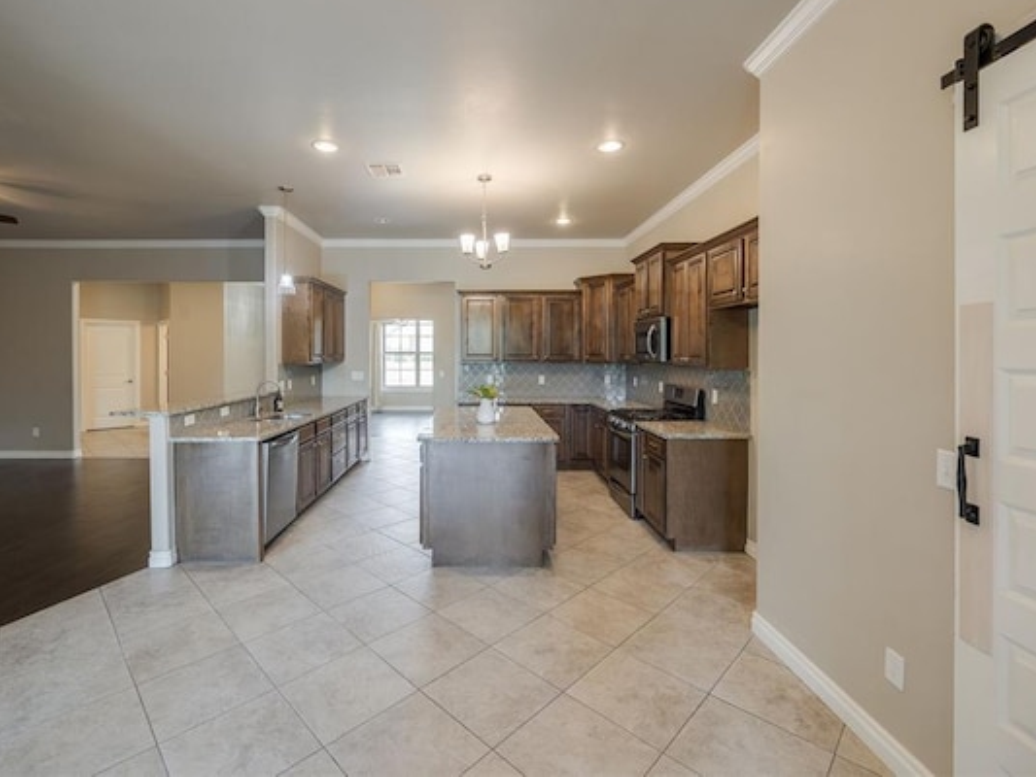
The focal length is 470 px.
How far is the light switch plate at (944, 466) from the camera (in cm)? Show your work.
Endpoints: (946, 449), (945, 489)
Real size ≈ 12.8 cm
Size in the image = √((946 - 945)² + (489 - 449)²) = 40 px
Depth = focal length × real size / size in the image = 470 × 12.8 / 40 = 150.4 cm
